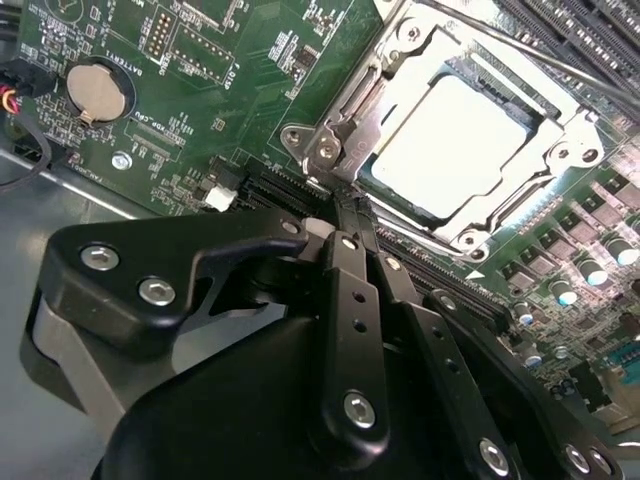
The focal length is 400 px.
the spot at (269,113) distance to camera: 5.6 inches
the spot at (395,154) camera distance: 5.5 inches
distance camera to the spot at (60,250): 2.7 inches
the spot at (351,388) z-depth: 2.6 inches
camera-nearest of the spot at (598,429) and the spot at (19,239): the spot at (19,239)
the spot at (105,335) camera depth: 2.6 inches
